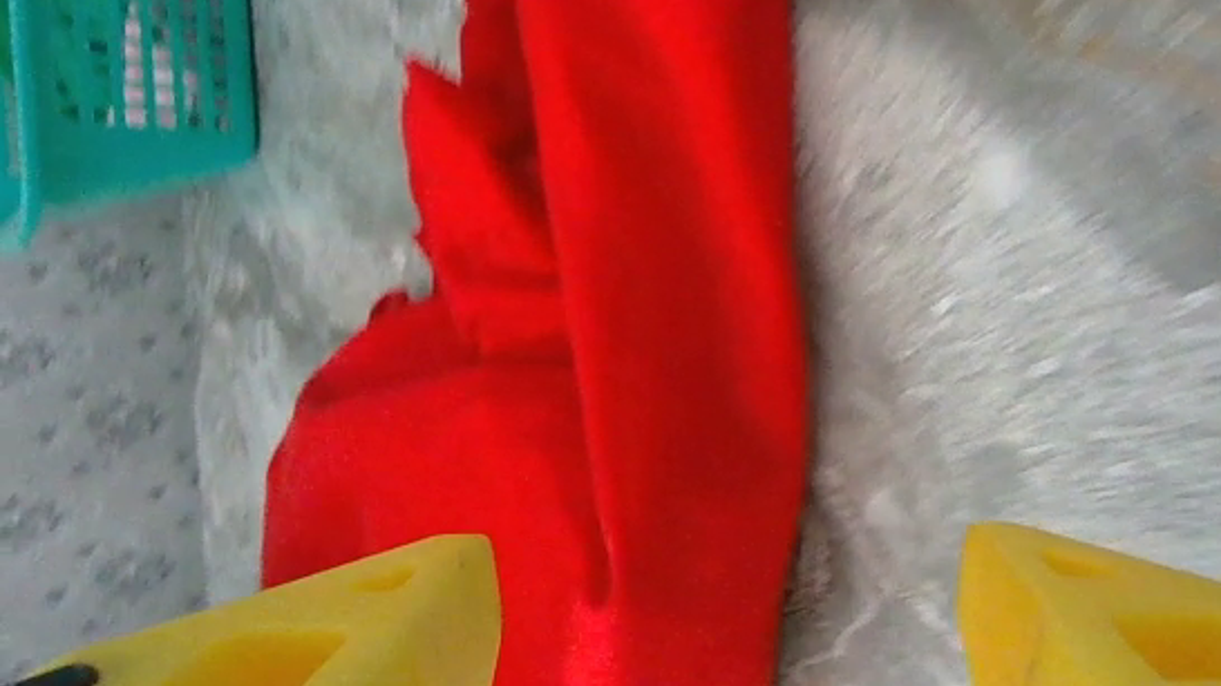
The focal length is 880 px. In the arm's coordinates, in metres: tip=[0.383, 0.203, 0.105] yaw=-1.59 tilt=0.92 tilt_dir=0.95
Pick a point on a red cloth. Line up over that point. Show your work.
Red cloth: pixel (589, 401)
Where the gripper would land: (1084, 446)
Offset right in the picture ≈ -0.079 m
Offset up in the picture ≈ 0.005 m
Picture right, in the arm's axes = (cos(yaw), sin(yaw)) = (cos(-1.59), sin(-1.59)) = (-0.019, -1.000)
Picture up, in the arm's axes = (-sin(yaw), cos(yaw)) = (1.000, -0.019)
Move = offset right · picture right + offset up · picture up = -0.079 · (-0.019, -1.000) + 0.005 · (1.000, -0.019) = (0.007, 0.079) m
Goal = tip + move = (0.383, 0.203) + (0.007, 0.079) = (0.390, 0.282) m
Length of the move = √(0.007² + 0.079²) = 0.079 m
Lined up already (within 0.02 m)? 0.079 ≥ 0.02, so no
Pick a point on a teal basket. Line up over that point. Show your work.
Teal basket: pixel (126, 43)
Where the gripper would land: (1084, 446)
Offset right in the picture ≈ -0.426 m
Offset up in the picture ≈ 0.144 m
Picture right, in the arm's axes = (cos(yaw), sin(yaw)) = (cos(-1.59), sin(-1.59)) = (-0.019, -1.000)
Picture up, in the arm's axes = (-sin(yaw), cos(yaw)) = (1.000, -0.019)
Move = offset right · picture right + offset up · picture up = -0.426 · (-0.019, -1.000) + 0.144 · (1.000, -0.019) = (0.152, 0.423) m
Goal = tip + move = (0.383, 0.203) + (0.152, 0.423) = (0.535, 0.626) m
Length of the move = √(0.152² + 0.423²) = 0.449 m
Lined up already (within 0.02 m)? 0.449 ≥ 0.02, so no
